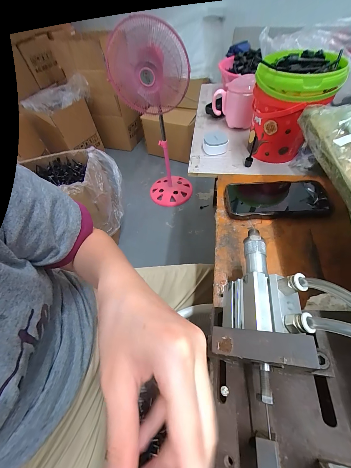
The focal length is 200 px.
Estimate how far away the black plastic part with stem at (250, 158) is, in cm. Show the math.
Endpoints: (256, 136), (245, 166)
Physical size ≈ 6.6 cm
Size in the image = √((256 − 245)² + (166 − 136)²) = 32 px
Distance = focal length × physical size / size in the image = 200 × 6.6 / 32 = 41.2 cm
